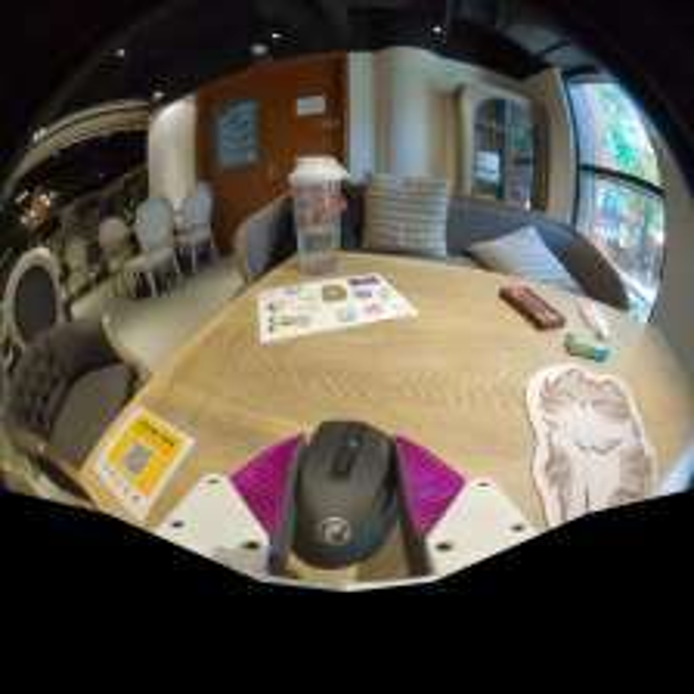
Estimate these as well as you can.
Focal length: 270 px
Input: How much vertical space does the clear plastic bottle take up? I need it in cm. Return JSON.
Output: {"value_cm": 20.8}
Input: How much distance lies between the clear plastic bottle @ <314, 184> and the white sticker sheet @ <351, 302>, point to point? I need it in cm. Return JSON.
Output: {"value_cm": 20.7}
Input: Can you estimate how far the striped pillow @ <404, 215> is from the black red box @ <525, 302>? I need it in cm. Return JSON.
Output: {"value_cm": 97.0}
